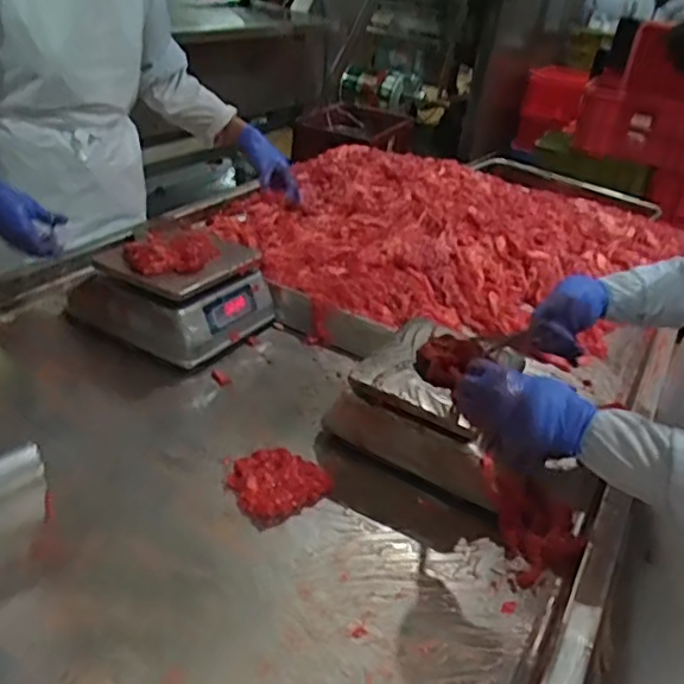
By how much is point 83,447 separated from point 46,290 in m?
0.448

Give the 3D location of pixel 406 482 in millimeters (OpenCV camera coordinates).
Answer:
(84, 184, 876)

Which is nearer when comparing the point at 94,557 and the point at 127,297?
the point at 94,557

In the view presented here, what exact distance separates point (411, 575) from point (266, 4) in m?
2.388

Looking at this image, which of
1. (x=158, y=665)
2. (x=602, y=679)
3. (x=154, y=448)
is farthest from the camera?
(x=602, y=679)

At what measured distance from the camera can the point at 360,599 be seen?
71.8 centimetres

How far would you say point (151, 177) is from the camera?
253.4 centimetres

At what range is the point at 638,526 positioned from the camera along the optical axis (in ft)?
2.680

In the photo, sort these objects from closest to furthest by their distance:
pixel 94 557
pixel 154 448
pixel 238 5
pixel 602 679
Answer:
pixel 94 557, pixel 154 448, pixel 602 679, pixel 238 5

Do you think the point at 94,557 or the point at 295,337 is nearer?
the point at 94,557

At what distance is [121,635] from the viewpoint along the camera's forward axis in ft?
2.187

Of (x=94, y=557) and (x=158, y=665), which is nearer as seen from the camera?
(x=158, y=665)

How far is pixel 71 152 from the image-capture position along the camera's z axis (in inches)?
47.01

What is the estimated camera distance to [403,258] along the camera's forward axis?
1.322m

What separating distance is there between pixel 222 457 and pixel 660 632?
0.676 metres

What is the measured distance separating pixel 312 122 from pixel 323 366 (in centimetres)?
151.5

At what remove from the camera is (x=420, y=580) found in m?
0.749

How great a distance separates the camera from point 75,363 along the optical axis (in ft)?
3.405

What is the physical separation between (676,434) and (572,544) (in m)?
0.222

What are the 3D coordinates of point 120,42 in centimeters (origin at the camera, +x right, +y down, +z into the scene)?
(-39.4, -53.3, 119.3)

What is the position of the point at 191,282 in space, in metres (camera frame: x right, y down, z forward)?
(-0.230, -0.092, 1.029)

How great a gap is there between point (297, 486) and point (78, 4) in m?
0.864

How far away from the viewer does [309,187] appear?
1.638m
